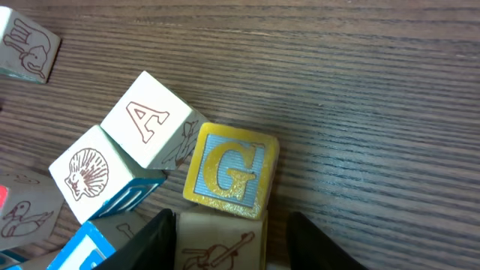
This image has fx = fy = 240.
The along-axis distance from the fingertips to the small cube located at (152,123) works out to 0.019 metres.
